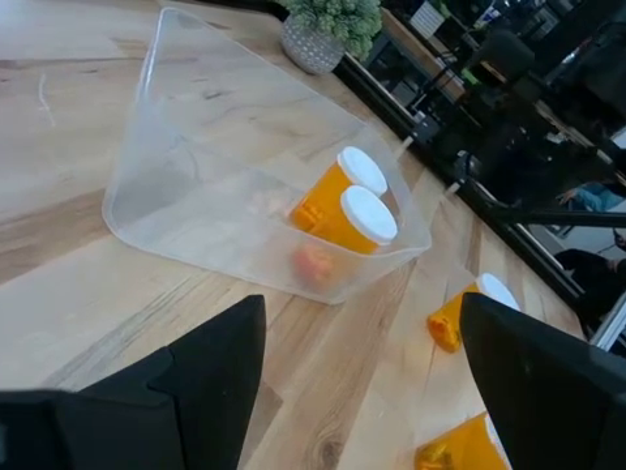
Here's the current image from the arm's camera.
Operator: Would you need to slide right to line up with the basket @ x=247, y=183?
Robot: No
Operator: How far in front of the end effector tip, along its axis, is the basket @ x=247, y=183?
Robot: About 23.2 cm
